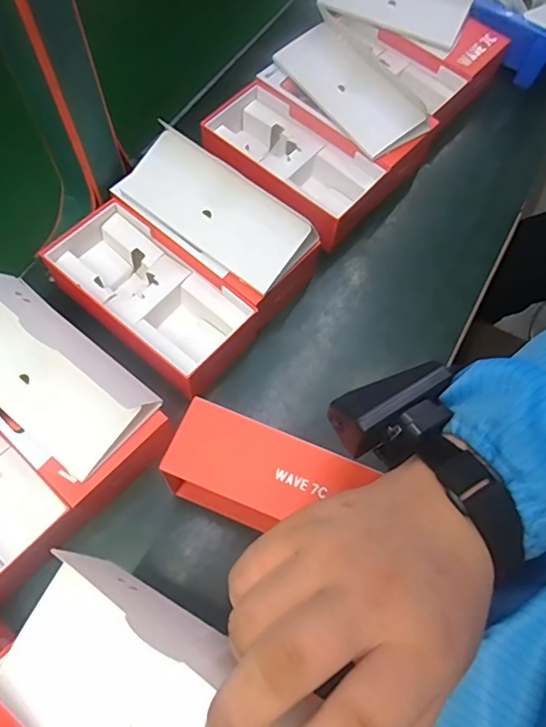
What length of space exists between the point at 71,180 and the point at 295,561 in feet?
1.385

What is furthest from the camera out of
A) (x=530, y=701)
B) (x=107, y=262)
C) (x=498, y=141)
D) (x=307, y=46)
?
(x=498, y=141)

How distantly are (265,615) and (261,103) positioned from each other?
1.708ft

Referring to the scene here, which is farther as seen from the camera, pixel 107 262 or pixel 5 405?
pixel 107 262

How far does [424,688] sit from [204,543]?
25.1cm

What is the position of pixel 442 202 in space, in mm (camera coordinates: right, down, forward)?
(189, -180, 573)

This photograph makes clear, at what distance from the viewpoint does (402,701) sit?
17.7 cm

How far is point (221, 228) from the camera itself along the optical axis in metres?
0.447

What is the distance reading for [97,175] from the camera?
0.466m

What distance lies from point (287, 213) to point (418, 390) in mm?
215

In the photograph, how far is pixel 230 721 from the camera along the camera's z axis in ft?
0.581

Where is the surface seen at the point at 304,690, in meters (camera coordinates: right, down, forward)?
(0.011, 0.111, 0.174)

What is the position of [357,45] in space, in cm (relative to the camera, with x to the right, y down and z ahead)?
(8.9, -33.3, 53.7)

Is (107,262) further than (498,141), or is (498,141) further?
(498,141)

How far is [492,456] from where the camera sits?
0.837 ft

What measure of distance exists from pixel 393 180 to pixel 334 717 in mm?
513

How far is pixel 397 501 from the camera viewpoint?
0.247 metres

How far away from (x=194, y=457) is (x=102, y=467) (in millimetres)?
73

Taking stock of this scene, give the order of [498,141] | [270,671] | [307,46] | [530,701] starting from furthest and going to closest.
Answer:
[498,141] > [307,46] > [530,701] > [270,671]

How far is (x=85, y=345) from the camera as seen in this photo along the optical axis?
0.391m

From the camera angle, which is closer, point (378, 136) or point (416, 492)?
point (416, 492)

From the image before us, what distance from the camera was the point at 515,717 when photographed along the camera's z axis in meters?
0.241

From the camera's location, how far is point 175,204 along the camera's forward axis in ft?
1.494
